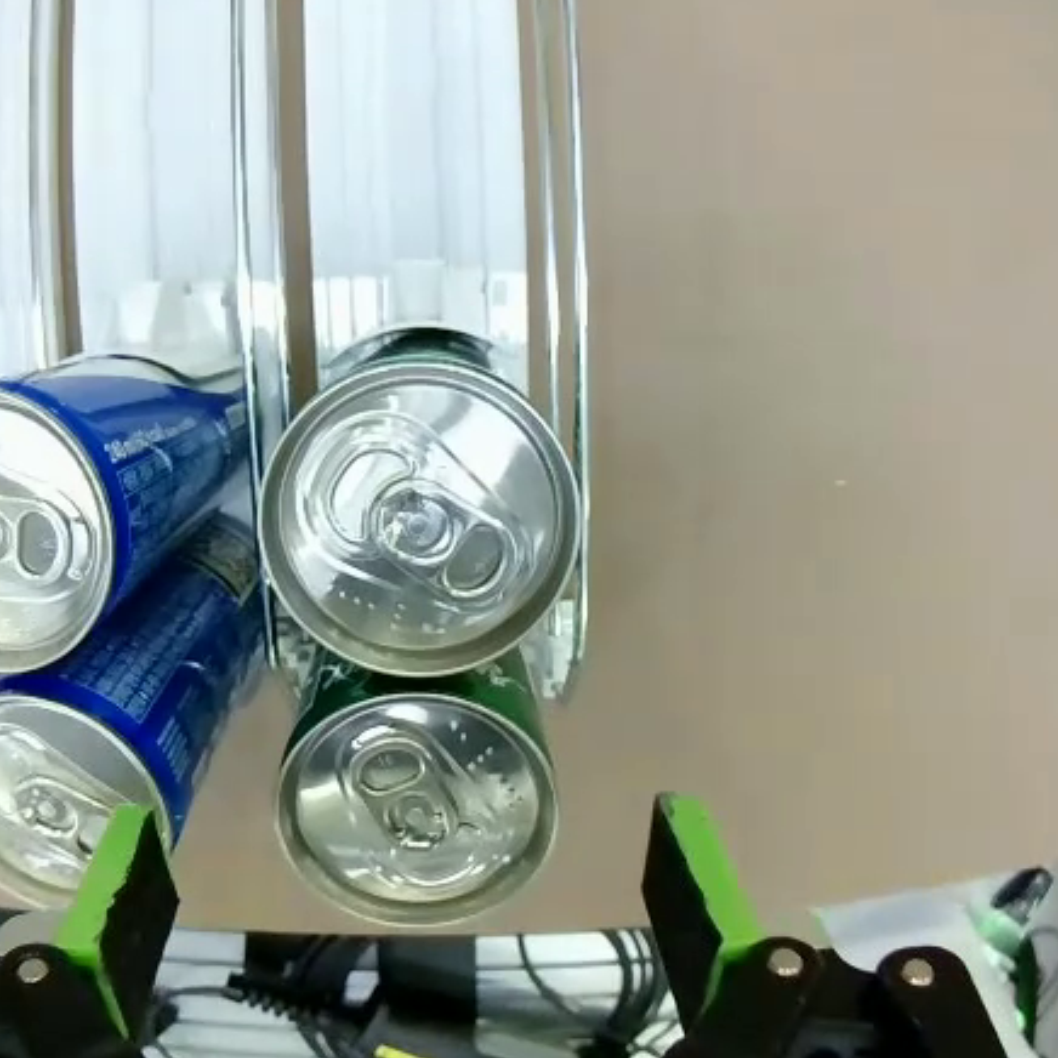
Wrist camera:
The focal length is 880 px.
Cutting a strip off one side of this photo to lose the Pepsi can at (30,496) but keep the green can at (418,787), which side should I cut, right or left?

left

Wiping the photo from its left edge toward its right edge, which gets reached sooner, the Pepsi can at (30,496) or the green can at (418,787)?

the Pepsi can

